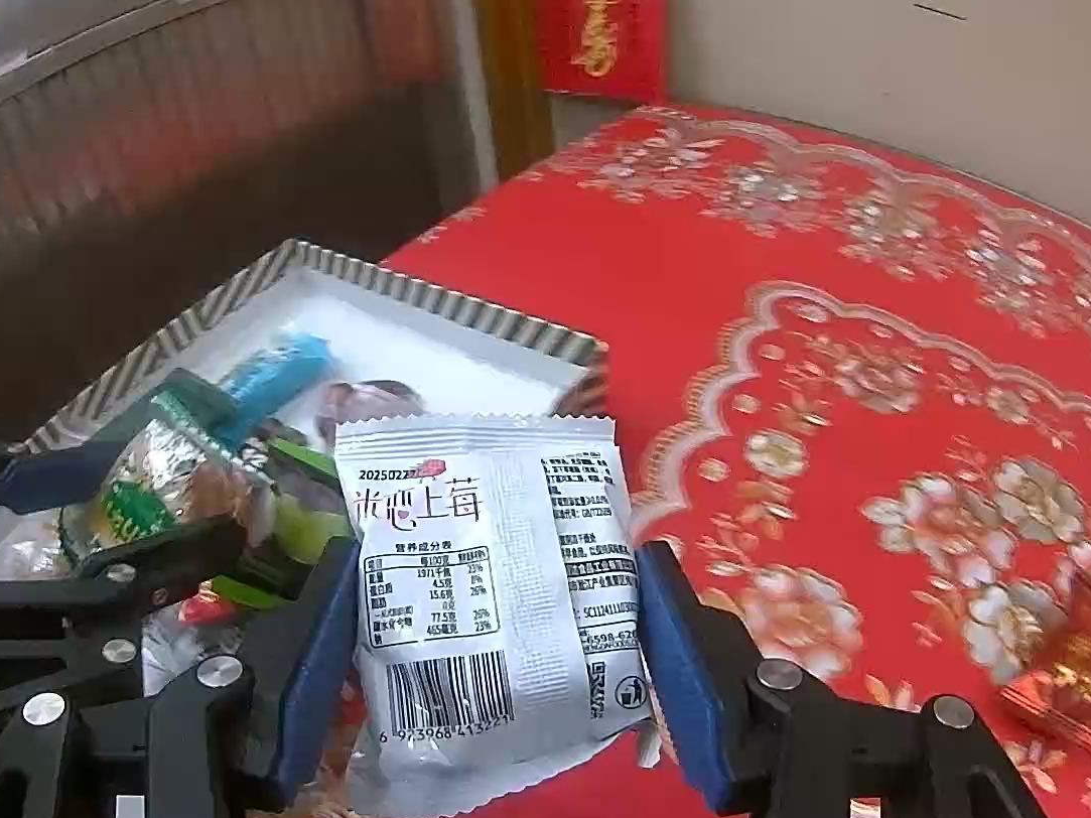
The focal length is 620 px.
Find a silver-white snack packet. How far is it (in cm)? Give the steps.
Position in the image: (500, 607)
Edge pixels: (359, 620), (636, 604)
Size in the image = √((636 − 359)² + (620 − 604)²) = 277 px
Real size ≈ 4.9 cm
Depth = focal length × real size / size in the image = 620 × 4.9 / 277 = 11.0 cm
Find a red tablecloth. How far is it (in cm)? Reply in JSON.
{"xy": [857, 356], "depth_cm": 29.1}
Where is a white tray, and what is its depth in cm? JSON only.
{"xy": [404, 290], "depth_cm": 32.3}
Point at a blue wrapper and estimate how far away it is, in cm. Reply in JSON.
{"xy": [288, 368], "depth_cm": 30.3}
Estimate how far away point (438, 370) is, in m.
0.314
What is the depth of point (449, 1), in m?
0.597
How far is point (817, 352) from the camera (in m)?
0.297
